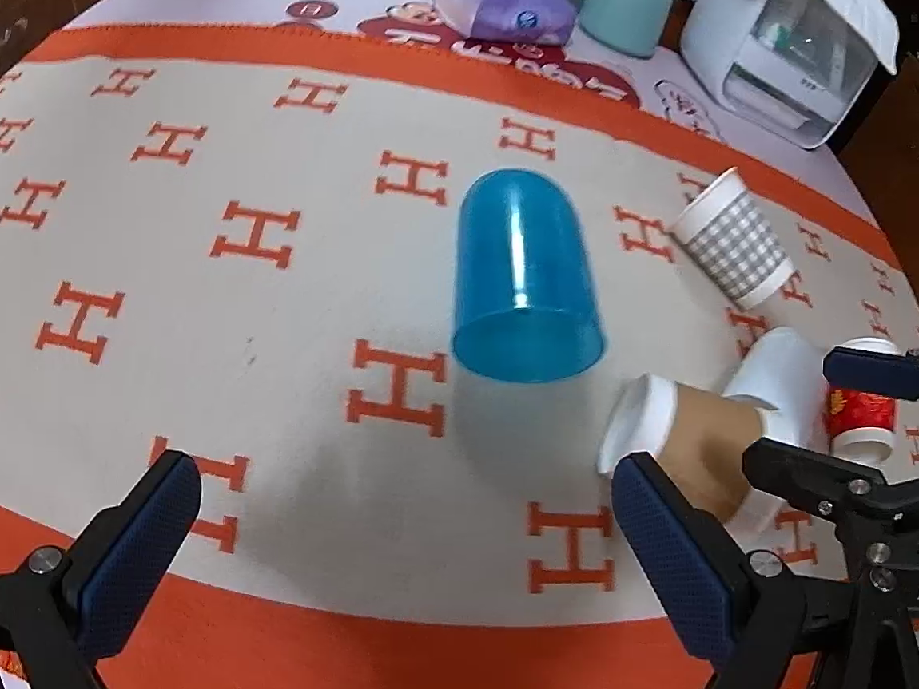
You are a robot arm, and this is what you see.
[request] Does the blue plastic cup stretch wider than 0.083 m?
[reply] No
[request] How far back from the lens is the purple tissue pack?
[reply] Roughly 0.429 m
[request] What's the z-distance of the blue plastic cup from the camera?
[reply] Roughly 0.226 m
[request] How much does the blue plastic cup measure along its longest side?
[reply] Roughly 0.109 m
